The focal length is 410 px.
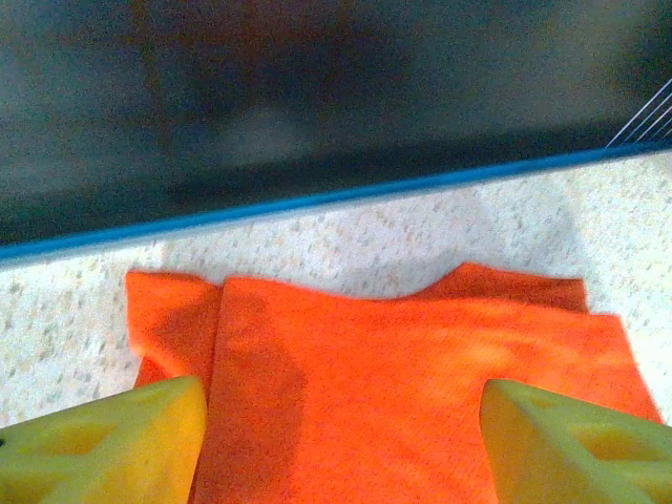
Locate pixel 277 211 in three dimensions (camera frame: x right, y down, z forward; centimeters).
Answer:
(-3.2, -2.2, 22.7)

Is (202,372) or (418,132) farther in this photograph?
(418,132)

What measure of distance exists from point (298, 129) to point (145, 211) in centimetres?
8.8

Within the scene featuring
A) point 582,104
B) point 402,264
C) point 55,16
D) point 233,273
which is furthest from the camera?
point 582,104

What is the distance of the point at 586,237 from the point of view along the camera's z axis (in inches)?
10.36

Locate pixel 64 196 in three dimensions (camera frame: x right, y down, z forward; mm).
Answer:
(-122, -25, 182)

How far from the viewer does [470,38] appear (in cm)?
19.2

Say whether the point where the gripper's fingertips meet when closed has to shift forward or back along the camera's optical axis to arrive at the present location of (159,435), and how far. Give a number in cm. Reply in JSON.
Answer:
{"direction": "back", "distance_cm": 2.0}

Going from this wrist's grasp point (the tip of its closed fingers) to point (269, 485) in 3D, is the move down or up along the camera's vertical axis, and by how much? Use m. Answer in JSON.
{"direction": "down", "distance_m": 0.042}

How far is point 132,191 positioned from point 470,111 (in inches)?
7.41

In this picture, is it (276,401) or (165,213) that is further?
(165,213)

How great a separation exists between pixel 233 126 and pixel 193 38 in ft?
0.144

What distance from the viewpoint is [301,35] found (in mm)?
160

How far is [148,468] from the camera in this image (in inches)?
2.72

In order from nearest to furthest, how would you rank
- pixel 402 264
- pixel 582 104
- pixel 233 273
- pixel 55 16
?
pixel 55 16 → pixel 233 273 → pixel 402 264 → pixel 582 104

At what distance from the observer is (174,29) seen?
0.466 ft

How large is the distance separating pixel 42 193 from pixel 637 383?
282mm

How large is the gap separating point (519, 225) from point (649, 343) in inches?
3.80

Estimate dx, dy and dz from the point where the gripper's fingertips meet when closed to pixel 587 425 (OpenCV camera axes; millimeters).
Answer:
(42, -5, -24)

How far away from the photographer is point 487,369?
16.3 centimetres

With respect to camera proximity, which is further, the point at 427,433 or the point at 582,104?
the point at 582,104

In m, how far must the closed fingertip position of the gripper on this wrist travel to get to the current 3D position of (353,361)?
0.071

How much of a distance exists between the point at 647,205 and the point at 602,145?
0.215 ft

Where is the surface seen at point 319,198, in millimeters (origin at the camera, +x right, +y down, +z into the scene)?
(-10, -31, 240)

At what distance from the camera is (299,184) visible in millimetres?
234

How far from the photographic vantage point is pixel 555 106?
26.3 centimetres

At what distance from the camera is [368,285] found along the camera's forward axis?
0.692 ft
